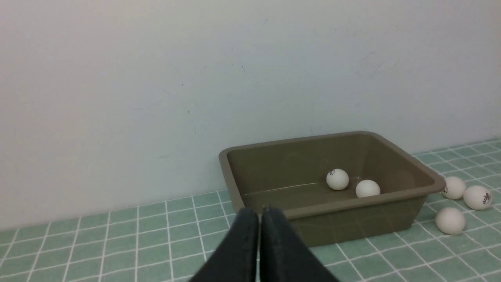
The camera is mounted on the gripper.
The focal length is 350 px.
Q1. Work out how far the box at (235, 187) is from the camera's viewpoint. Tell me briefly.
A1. I'd say 50.4 centimetres.

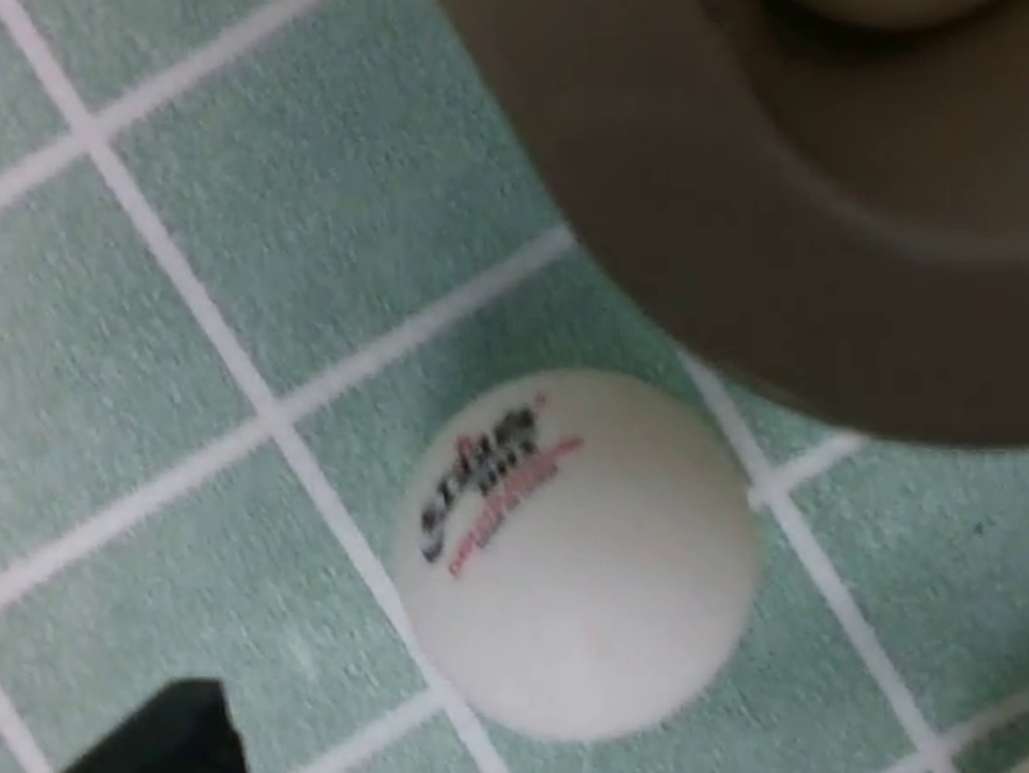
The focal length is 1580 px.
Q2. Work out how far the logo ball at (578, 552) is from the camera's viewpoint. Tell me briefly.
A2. I'd say 15.9 centimetres.

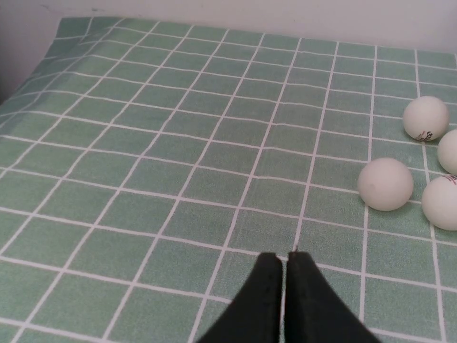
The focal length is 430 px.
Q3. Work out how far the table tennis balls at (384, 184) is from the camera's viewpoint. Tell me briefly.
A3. I'd say 30.9 centimetres.

